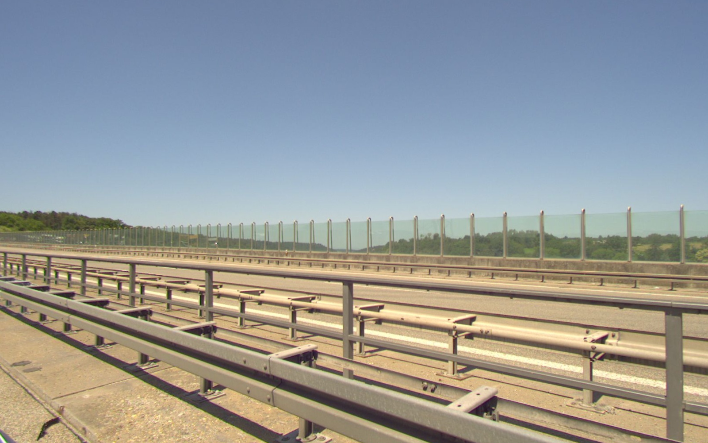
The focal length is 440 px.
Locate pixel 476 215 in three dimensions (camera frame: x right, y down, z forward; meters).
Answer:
(7.12, -0.33, 25.50)

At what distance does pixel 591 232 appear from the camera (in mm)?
21488

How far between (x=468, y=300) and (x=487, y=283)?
9.28 metres

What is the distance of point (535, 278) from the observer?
2285 centimetres

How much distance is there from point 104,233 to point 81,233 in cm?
1202

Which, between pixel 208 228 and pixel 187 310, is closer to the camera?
pixel 187 310

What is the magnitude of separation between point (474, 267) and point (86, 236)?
223 feet

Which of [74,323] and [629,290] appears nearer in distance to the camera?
[74,323]

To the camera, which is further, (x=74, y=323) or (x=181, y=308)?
(x=181, y=308)

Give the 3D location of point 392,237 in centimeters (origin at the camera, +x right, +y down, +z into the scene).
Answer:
(254, 103, 2930)

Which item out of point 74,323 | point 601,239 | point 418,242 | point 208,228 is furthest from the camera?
point 208,228

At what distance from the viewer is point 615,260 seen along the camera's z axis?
20.6 metres

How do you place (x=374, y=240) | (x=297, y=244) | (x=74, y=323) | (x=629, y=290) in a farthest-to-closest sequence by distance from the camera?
(x=297, y=244), (x=374, y=240), (x=629, y=290), (x=74, y=323)

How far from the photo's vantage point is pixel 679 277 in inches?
701

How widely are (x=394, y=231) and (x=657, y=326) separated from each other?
20555 mm

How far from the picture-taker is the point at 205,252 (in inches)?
1795

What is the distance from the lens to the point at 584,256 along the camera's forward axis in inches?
842

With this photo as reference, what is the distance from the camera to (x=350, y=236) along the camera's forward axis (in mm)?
32120

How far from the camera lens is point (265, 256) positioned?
38762 millimetres

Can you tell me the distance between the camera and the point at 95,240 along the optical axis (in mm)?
68747

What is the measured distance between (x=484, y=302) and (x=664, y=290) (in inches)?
412

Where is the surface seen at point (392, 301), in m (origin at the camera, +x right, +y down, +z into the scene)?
(1.21, 2.44, 13.77)

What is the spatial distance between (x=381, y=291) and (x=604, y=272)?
11.5 metres
